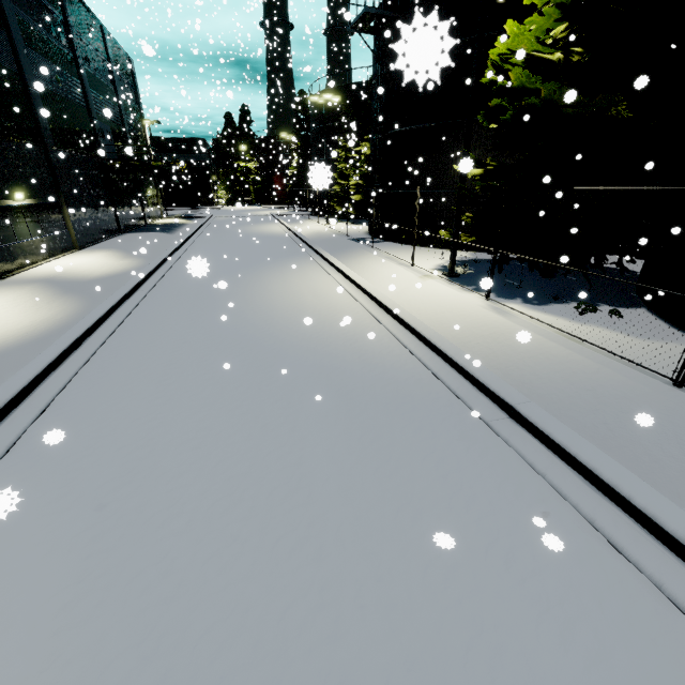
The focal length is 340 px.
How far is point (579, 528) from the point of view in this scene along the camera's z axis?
354 cm

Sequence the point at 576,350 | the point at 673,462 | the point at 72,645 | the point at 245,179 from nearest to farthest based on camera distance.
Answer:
the point at 72,645 → the point at 673,462 → the point at 576,350 → the point at 245,179

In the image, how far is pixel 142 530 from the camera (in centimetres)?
353

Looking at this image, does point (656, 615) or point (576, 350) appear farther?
point (576, 350)

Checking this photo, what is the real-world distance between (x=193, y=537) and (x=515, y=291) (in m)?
11.1

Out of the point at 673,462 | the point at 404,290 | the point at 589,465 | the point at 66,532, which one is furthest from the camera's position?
the point at 404,290

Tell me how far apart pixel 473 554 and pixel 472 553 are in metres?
0.01

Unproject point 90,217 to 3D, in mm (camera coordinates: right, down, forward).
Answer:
(-15903, -7867, 21609)

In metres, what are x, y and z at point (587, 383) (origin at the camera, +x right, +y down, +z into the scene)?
(4.23, 0.71, 5.93)

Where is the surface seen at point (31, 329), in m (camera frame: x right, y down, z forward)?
(-8.38, -0.36, 9.23)

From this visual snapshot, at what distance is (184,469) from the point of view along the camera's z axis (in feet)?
14.0

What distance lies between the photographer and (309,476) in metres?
4.16

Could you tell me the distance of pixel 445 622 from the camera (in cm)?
276

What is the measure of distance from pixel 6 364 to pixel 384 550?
28.8ft

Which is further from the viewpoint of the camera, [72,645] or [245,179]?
[245,179]

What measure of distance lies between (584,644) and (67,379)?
26.0ft

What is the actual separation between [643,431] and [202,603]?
19.4 feet

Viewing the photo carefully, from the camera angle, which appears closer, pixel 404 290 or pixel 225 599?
pixel 225 599

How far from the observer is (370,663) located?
8.27ft

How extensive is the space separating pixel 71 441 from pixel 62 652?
9.52 feet

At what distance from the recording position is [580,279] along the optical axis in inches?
494

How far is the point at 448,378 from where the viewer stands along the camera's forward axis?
6152 mm

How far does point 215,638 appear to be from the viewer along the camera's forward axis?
2.67 metres
